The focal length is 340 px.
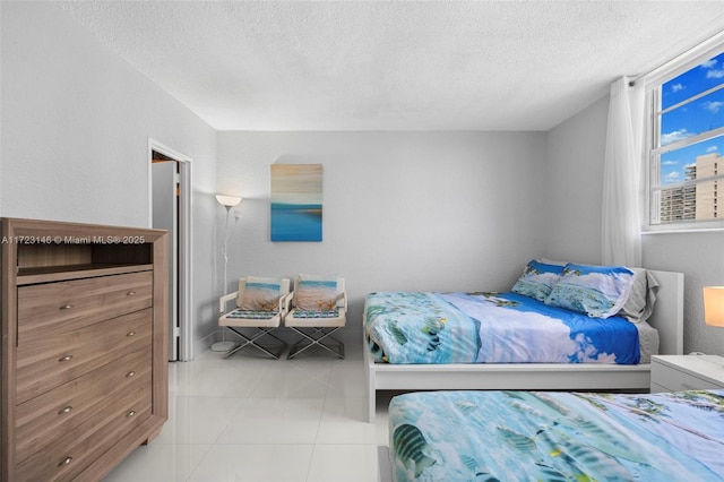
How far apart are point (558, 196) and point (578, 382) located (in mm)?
2314

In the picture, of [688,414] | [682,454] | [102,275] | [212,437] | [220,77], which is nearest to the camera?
[682,454]

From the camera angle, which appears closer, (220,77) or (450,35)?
(450,35)

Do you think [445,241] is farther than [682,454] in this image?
Yes

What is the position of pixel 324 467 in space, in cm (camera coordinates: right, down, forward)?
(-22, 131, 200)

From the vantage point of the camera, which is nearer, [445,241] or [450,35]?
[450,35]

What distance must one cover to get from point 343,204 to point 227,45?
2251 mm

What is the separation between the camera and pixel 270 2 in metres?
2.07

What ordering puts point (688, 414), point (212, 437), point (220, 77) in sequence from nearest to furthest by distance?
1. point (688, 414)
2. point (212, 437)
3. point (220, 77)

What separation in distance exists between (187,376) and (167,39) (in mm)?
2910

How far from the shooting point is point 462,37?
2.37m

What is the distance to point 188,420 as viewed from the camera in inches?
99.4

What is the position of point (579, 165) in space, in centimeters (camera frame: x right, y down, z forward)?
(234, -81, 370)

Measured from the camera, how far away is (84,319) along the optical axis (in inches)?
65.0

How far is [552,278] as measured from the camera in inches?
137

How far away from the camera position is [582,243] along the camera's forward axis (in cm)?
365

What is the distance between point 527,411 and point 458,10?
220cm

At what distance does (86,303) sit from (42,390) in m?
0.40

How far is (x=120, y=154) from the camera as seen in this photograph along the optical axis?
8.62ft

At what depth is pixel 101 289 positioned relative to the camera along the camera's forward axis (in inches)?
69.4

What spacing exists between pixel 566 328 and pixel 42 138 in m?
3.62

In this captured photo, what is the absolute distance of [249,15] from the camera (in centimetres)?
217

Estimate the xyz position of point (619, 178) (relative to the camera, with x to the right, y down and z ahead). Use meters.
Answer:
(2.23, -0.54, 2.99)
